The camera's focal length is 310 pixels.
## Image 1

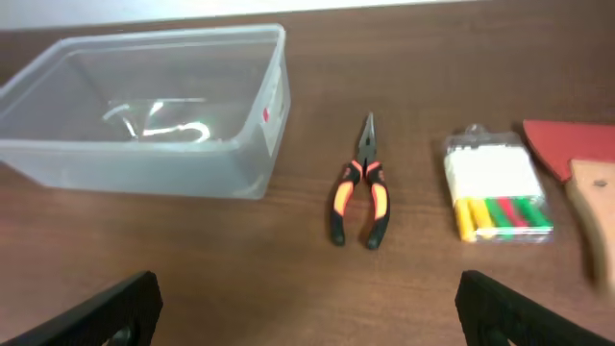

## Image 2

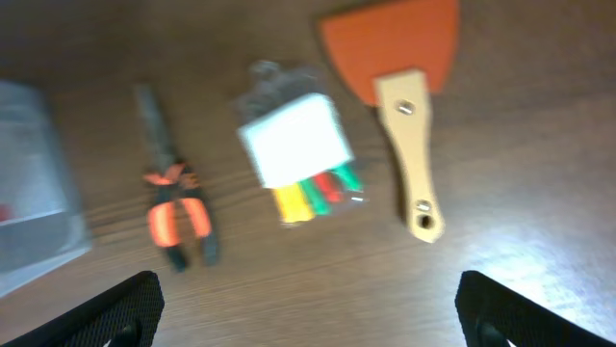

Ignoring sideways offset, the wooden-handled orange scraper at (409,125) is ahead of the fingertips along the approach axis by 15.5 cm.
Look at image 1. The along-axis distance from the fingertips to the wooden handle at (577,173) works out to 18.4 cm.
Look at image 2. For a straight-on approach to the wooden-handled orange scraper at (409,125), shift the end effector 7.7 cm right and 0.6 cm up.
